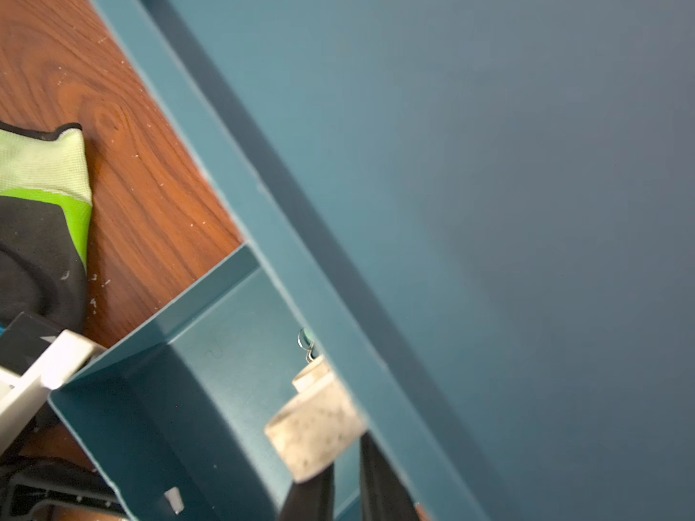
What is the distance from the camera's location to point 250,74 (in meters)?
0.06

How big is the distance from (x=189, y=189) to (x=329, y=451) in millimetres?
274

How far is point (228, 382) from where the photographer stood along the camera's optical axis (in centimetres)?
25.0

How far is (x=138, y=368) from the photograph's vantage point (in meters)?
0.24

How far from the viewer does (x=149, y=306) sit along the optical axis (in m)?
0.26

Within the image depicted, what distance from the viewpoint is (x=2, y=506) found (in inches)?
5.70

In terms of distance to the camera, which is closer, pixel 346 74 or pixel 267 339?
pixel 346 74

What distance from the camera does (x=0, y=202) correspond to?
241 millimetres

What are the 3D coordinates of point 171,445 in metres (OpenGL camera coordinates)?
(-0.134, -0.132, -0.235)

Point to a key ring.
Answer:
(306,341)

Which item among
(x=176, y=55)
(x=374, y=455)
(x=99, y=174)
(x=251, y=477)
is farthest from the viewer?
(x=99, y=174)

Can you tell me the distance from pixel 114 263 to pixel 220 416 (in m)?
0.15

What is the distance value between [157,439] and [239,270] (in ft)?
0.43

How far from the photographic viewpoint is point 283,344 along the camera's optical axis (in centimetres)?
26.3

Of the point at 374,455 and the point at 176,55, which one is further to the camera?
the point at 374,455

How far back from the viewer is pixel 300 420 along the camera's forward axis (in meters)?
0.07

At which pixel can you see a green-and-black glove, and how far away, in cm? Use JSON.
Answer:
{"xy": [29, 218], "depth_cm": 24.3}

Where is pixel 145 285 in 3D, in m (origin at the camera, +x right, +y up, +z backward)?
(-0.168, -0.020, -0.258)

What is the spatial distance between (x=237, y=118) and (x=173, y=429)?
26.0 cm
